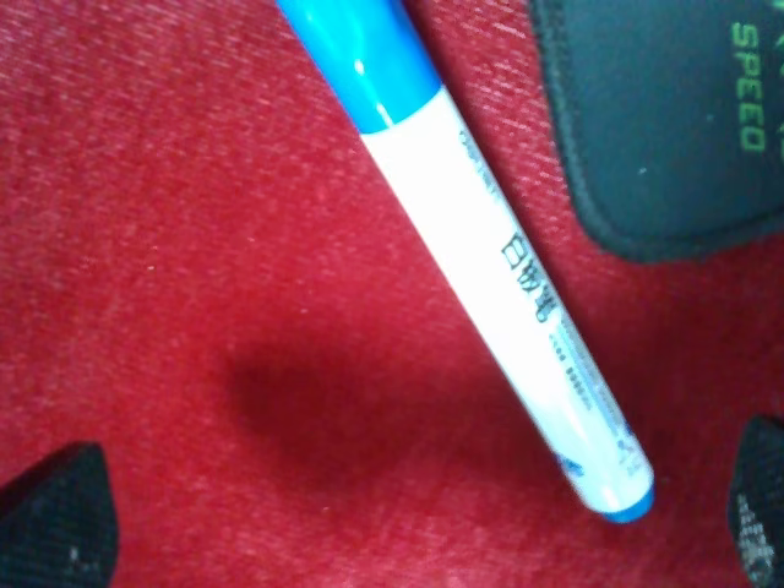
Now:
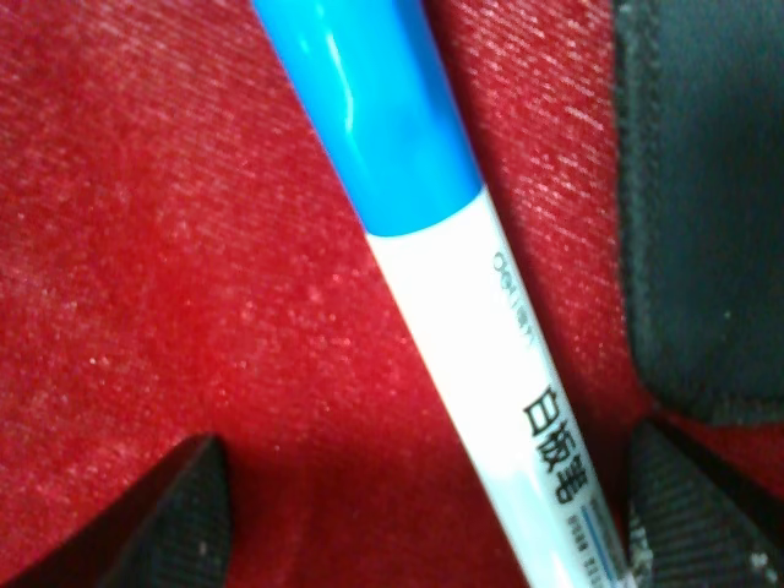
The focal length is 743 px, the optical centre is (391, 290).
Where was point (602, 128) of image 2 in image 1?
[523, 36]
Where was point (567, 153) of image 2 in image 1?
[501, 60]
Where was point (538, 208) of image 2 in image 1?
[485, 106]
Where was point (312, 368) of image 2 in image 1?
[330, 256]
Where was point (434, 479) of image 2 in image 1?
[436, 338]
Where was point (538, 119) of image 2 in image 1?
[474, 35]
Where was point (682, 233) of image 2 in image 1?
[596, 110]
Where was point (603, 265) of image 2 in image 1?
[542, 144]
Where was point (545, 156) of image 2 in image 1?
[484, 64]
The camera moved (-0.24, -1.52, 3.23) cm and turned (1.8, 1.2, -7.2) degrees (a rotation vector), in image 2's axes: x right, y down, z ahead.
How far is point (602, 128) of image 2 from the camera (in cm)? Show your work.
Same point in image 1: (523, 36)
Lens distortion: small
Corrected for the turn = (523, 36) rotated by (-1.8, -1.2, 7.2) degrees = (535, 80)
Shift in x = 535 - 602 = -67 px
Pixels from centre = 535 - 391 = 144 px
Depth = (focal length * move right - pixels from centre * move ahead) / shift = (743 * (-0.24) - 144 * 3.23) / (-67) = (-178.32 - 465.12) / (-67) = -643.44 / (-67) = 9.6 cm
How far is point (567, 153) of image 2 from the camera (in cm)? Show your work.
Same point in image 1: (501, 60)
Lens distortion: small
Corrected for the turn = (501, 60) rotated by (-1.8, -1.2, 7.2) degrees = (510, 100)
Shift in x = 510 - 567 = -57 px
Pixels from centre = 510 - 391 = 119 px
Depth = (focal length * move right - pixels from centre * move ahead) / shift = (743 * (-0.24) - 119 * 3.23) / (-57) = (-178.32 - 384.37) / (-57) = -562.69 / (-57) = 9.9 cm
